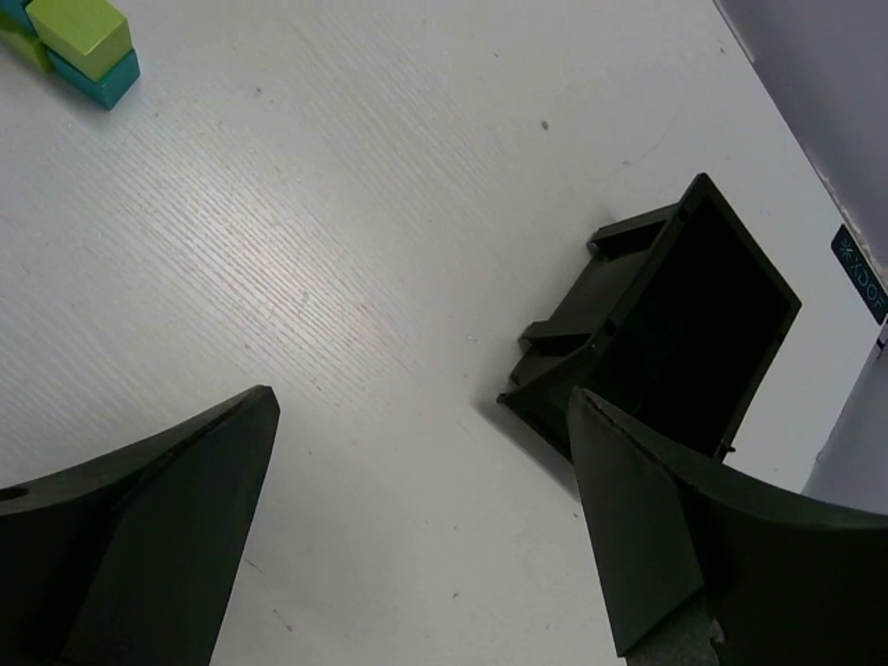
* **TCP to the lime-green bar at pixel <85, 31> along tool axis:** 15 cm
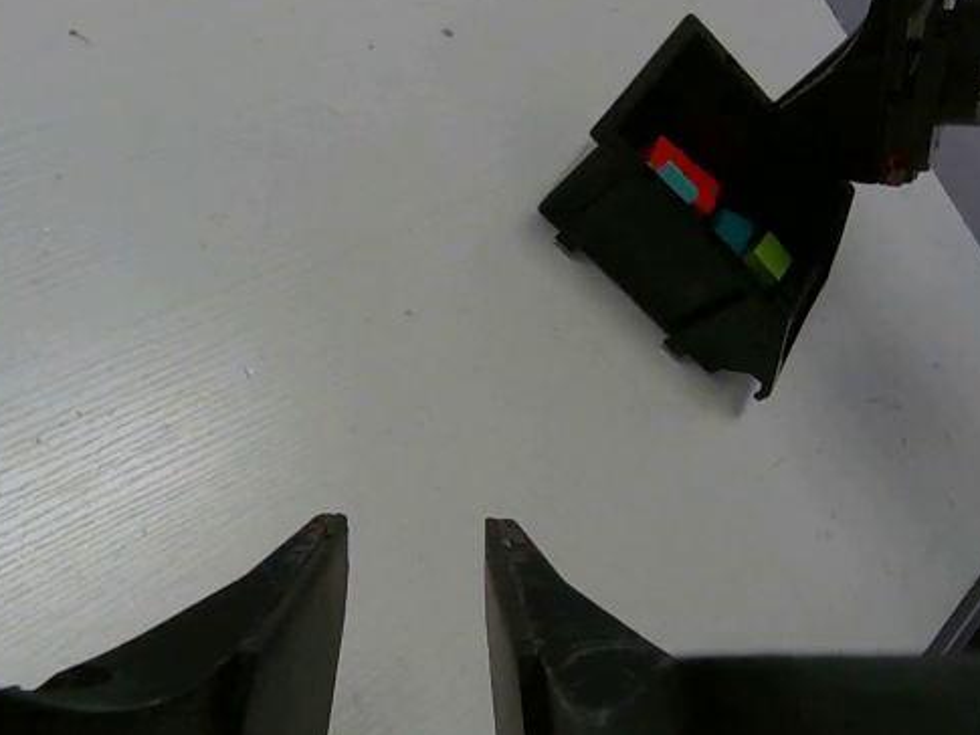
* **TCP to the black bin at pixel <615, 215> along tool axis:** 28 cm
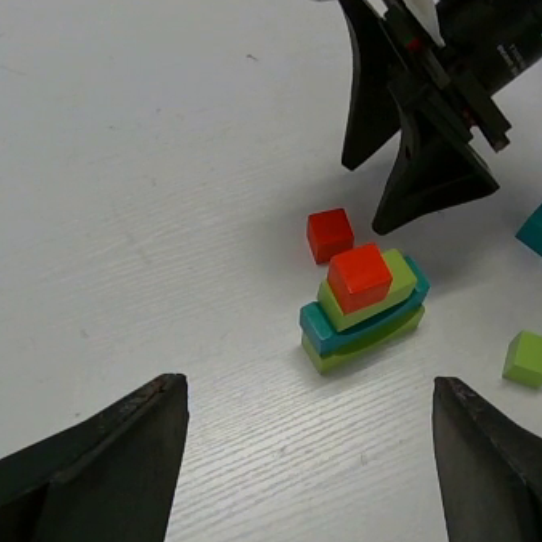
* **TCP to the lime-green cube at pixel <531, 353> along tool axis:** 15 cm
